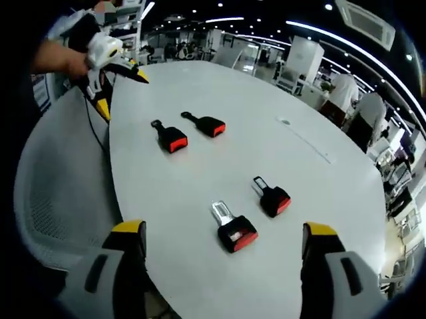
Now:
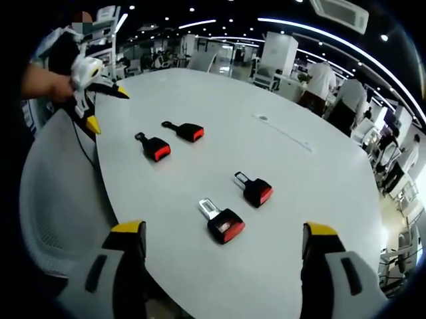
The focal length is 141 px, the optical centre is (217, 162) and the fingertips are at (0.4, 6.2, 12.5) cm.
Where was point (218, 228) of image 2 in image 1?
[229, 236]
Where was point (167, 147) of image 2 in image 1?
[184, 139]
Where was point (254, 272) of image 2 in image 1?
[260, 285]
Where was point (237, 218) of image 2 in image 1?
[251, 227]
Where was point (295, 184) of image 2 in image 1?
[312, 196]
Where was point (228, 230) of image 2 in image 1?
[240, 239]
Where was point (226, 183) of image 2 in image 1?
[243, 187]
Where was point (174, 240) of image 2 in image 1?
[181, 242]
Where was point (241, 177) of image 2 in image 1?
[259, 182]
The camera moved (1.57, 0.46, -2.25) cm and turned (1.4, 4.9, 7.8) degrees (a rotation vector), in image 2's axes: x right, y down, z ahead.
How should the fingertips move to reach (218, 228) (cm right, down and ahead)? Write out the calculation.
In image 1: (229, 236)
Lens distortion: too large to triangulate
Depth ≈ 19.8 cm
Right of the camera ≈ 0.1 cm
Down from the camera ≈ 10.0 cm
Offset = (right, down, depth) − fingertips = (0.1, 10.0, 19.8) − (0.4, 6.2, 12.5) = (-0.3, 3.8, 7.3) cm
Would closing now pinch that exact spot? no
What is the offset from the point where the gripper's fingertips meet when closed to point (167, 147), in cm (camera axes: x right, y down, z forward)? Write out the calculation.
In image 1: (184, 139)
Lens distortion: small
Corrected for the turn = (184, 139) rotated by (-1.4, -4.9, -7.8) degrees = (168, 148)
Shift in x = 168 − 167 = 1 px, too small to triangulate
Depth ≈ 31.7 cm
Right of the camera ≈ -11.8 cm
Down from the camera ≈ -3.5 cm
Offset = (right, down, depth) − fingertips = (-11.8, -3.5, 31.7) − (0.4, 6.2, 12.5) = (-12.2, -9.7, 19.2) cm
Would closing now pinch that exact spot? no
